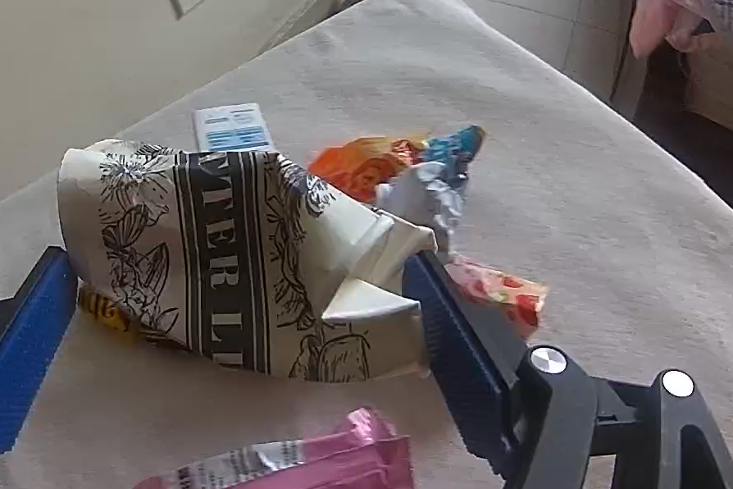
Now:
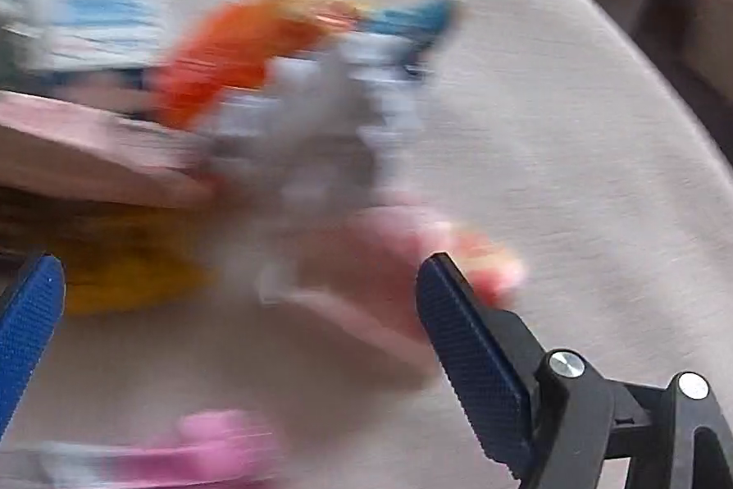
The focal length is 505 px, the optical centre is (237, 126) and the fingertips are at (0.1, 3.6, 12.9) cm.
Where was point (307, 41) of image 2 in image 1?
[390, 171]
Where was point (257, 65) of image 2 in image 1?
[354, 189]
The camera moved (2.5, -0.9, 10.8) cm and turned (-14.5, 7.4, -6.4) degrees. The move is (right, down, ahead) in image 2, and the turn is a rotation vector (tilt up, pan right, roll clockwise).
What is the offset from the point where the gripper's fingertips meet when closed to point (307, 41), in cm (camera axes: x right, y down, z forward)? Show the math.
Same point in image 1: (390, 171)
Lens distortion: too large to triangulate
Depth by eye ~ 20.4 cm
Right of the camera = (x - centre x) * depth / focal length = (307 - 237) * 20.4 / 505 = 2.8 cm
Down from the camera = (y - centre y) * depth / focal length = (41 - 126) * 20.4 / 505 = -3.4 cm
Offset = (right, down, depth) - fingertips = (2.8, -3.4, 20.4) - (0.1, 3.6, 12.9) = (2.7, -7.0, 7.5) cm
Would the fingertips close on that exact spot? no
